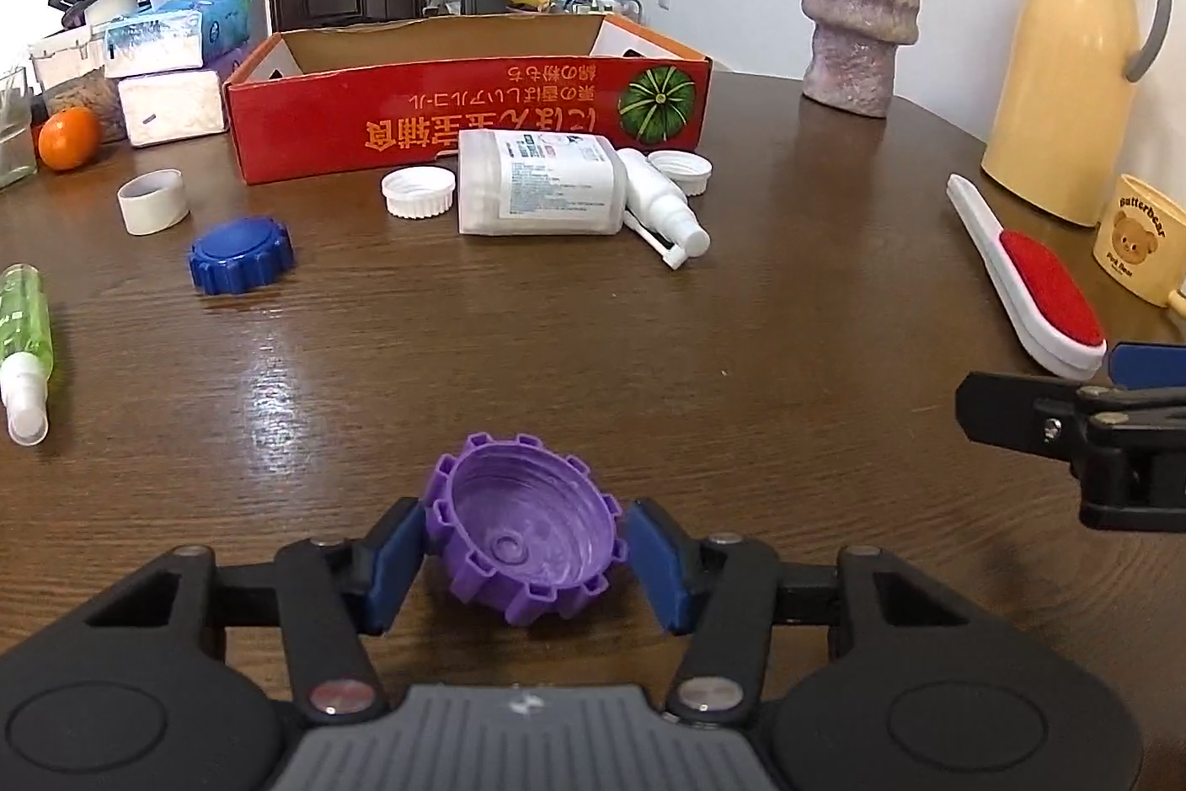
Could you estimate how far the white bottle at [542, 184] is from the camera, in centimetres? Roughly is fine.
30
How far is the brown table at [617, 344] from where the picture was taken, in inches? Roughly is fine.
10
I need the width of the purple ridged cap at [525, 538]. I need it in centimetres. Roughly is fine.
5
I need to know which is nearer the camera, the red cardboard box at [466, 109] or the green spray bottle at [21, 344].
green spray bottle
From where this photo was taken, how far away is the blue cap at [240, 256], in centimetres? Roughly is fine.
28
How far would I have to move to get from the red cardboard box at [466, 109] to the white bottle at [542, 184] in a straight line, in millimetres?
125
